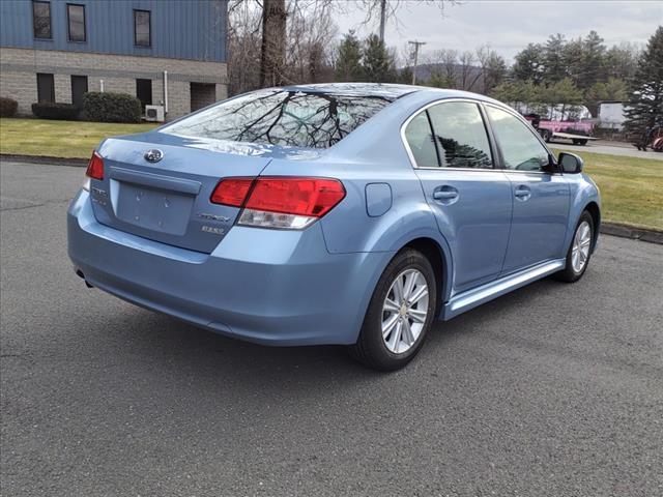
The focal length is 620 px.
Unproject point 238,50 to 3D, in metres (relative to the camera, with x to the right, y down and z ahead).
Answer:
(-2.33, -4.98, 15.45)

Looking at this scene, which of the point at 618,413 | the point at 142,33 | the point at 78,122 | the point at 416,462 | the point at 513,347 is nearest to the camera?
the point at 416,462

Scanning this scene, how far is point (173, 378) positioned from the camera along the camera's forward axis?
3.43 meters

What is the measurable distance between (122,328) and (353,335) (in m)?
1.79

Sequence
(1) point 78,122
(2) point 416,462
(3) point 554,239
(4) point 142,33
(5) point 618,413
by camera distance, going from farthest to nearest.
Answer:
(4) point 142,33 → (1) point 78,122 → (3) point 554,239 → (5) point 618,413 → (2) point 416,462

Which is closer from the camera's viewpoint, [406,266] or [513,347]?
[406,266]

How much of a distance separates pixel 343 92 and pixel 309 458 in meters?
2.32

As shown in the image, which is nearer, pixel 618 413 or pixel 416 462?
pixel 416 462

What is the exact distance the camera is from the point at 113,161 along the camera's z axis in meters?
3.44

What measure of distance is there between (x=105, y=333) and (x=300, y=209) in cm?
191

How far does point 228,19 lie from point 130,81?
1959cm

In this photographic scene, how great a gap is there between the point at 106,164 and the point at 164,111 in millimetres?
31753

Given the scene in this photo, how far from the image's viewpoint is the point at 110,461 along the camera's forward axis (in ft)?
8.63

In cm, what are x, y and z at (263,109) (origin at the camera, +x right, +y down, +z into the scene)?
(-43, -89, 391)

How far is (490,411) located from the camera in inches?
126

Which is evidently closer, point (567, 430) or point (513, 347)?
point (567, 430)

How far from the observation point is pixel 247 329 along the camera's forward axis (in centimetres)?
295

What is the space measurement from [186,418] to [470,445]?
1.36m

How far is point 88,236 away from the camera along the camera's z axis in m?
3.47

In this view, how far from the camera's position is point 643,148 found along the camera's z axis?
36.8 metres

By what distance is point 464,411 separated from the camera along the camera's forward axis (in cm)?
319

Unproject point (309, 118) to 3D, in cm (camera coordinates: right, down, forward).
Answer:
(-13, -76, 362)

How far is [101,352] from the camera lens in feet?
12.3
